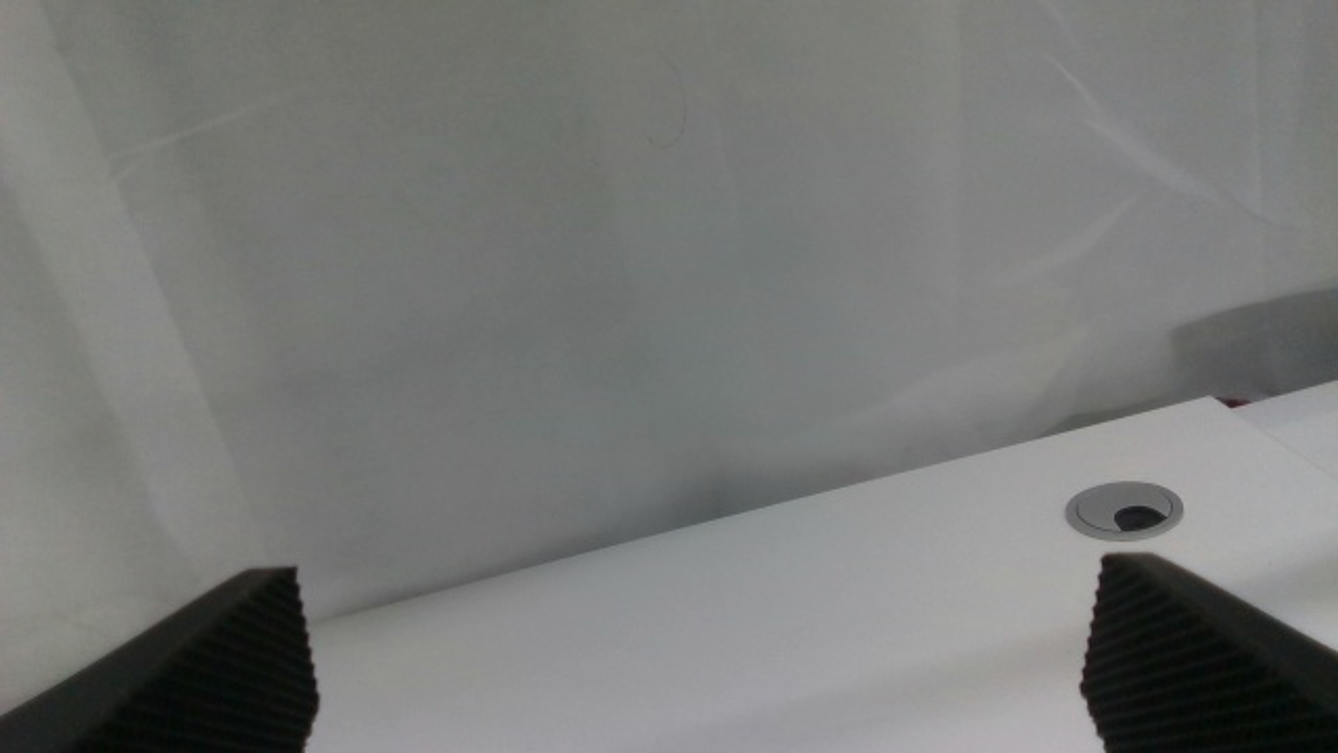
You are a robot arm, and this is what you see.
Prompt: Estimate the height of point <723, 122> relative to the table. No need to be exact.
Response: Its height is 24 centimetres.

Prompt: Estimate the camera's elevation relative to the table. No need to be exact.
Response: The camera is at 29 centimetres.

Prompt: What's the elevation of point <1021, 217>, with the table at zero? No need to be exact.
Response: Its height is 13 centimetres.

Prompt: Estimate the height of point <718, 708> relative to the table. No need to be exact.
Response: It's 0 centimetres up.

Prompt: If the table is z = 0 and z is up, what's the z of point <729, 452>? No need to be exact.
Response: It's 3 centimetres up.

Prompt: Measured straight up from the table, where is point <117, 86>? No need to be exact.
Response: Its height is 34 centimetres.

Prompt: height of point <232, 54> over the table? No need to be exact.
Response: Its height is 34 centimetres.

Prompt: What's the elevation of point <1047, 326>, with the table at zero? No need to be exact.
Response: Its height is 5 centimetres.

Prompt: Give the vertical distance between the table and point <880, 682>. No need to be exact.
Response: Its height is 0 centimetres.

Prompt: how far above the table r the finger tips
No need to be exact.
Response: I'd estimate 22 centimetres.

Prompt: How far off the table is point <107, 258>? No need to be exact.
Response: It's 26 centimetres up.

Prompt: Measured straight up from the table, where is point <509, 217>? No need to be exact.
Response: Its height is 22 centimetres.

